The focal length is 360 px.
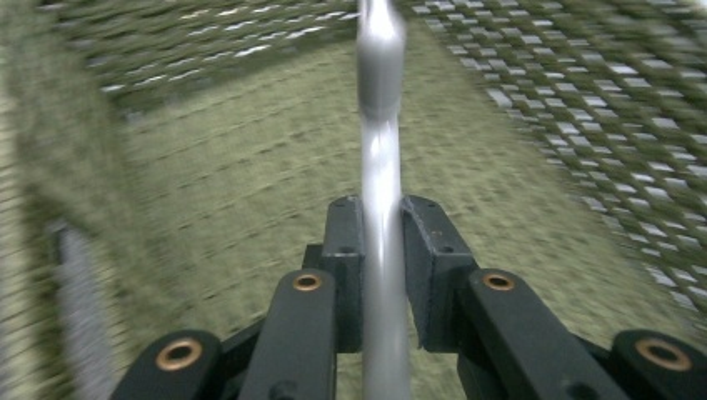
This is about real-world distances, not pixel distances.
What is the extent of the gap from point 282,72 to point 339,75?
43mm

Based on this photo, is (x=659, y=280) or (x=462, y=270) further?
(x=659, y=280)

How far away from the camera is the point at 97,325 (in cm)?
11.6

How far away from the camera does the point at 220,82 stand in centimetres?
26.9

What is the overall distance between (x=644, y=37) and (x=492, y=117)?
0.097 meters

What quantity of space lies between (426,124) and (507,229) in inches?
3.48

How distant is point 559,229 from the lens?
0.216 metres

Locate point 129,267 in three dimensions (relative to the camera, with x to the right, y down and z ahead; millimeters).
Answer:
(-97, 30, 156)

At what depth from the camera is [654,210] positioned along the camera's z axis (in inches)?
7.67

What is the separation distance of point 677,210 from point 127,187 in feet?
0.971

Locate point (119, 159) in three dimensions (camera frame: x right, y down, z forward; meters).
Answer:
(-0.139, -0.024, 0.215)

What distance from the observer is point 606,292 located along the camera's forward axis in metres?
0.199

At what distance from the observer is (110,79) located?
0.236 m

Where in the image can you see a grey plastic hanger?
(381,250)

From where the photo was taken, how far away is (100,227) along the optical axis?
0.485 ft

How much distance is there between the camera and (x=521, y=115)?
0.820 ft

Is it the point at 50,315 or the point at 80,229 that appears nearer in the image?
the point at 50,315
